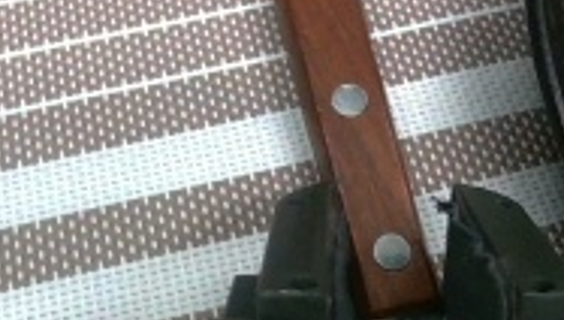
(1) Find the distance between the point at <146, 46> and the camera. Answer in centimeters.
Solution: approx. 13.1 centimeters
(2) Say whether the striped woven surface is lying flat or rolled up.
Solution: The striped woven surface is lying flat.
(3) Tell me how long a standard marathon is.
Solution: A standard marathon is 42.195 kilometres long, or about 26.2 miles.
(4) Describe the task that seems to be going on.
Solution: The gripper seems to be picking up or putting down something by its wooden handle.
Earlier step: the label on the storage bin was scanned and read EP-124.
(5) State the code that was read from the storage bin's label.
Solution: The storage bin's label read EP-124.
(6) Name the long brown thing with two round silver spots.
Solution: A riveted wooden handle
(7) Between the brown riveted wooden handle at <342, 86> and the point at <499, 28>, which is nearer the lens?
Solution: the brown riveted wooden handle at <342, 86>
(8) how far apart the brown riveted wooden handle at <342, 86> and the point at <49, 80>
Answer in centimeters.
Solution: approx. 5.8 centimeters
